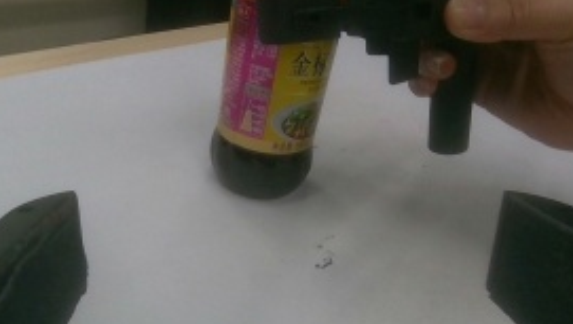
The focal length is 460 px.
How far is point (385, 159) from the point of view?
1.207 feet

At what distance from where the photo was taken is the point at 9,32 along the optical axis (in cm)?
143.6

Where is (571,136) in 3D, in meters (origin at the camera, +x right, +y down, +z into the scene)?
(0.150, -0.013, 0.260)

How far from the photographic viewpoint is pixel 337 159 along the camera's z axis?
35.3cm

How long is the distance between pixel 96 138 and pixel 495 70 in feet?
0.846

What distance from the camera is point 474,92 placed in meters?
0.280

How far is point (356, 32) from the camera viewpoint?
0.732ft

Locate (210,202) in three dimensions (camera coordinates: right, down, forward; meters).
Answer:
(-0.047, 0.025, 0.277)

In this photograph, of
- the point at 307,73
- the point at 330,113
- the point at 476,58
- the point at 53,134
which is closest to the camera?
the point at 307,73

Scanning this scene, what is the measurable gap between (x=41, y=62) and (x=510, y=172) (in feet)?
1.481

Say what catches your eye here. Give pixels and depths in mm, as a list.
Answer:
- bottle [271,87]: 247 mm

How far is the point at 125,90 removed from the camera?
0.388 metres

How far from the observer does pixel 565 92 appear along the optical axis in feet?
0.794

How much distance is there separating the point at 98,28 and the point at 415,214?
1728 mm

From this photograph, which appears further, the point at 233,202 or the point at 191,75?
the point at 191,75

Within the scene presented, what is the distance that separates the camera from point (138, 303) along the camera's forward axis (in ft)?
0.663

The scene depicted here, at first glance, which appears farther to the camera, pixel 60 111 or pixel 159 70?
pixel 159 70

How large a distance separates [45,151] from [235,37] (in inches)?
5.94
